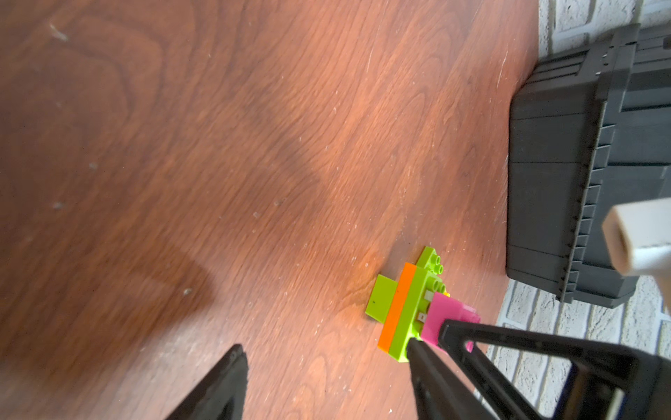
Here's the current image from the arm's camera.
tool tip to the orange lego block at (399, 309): 9.8 cm.
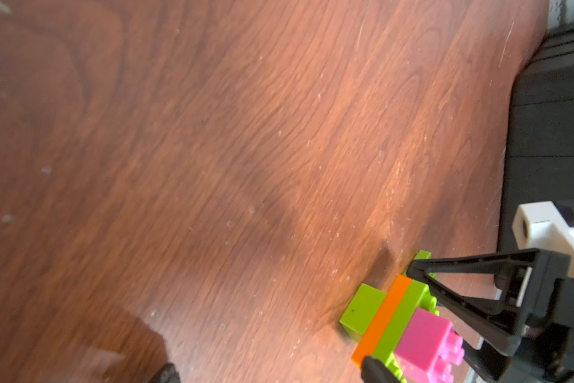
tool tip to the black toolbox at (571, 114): 43.5 cm.
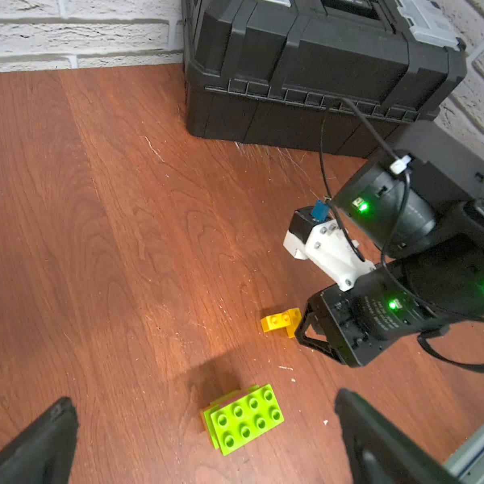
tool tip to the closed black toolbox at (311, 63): 41.4 cm.
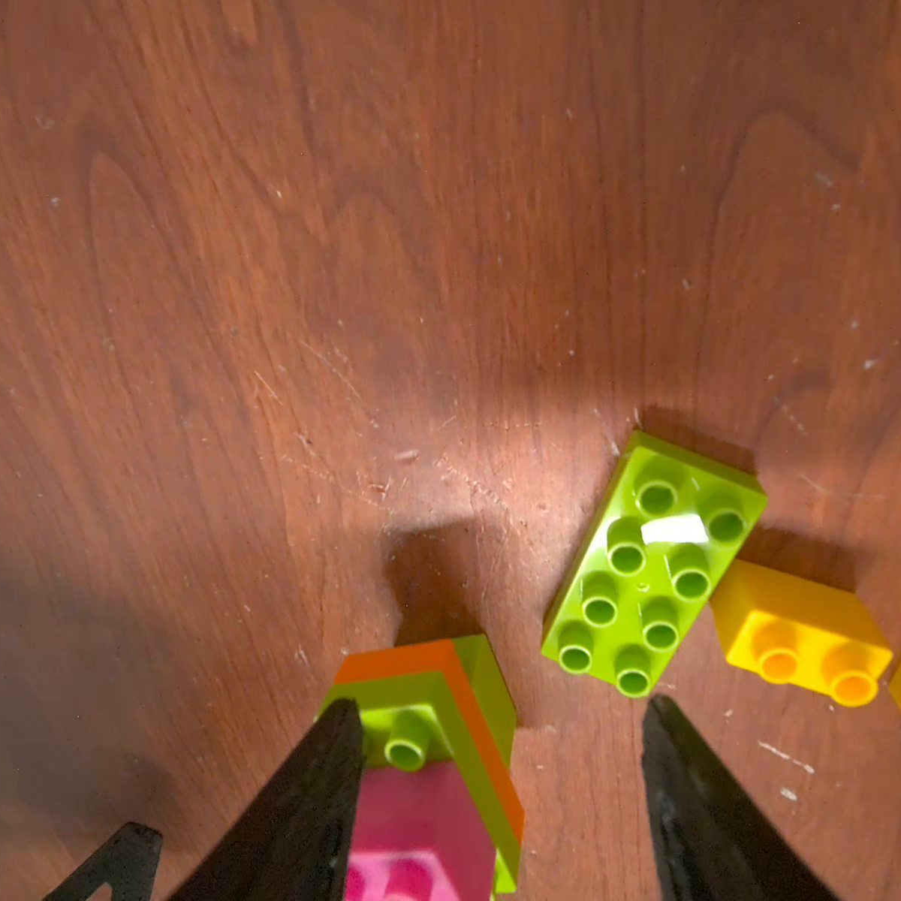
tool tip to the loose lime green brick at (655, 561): 4.8 cm.
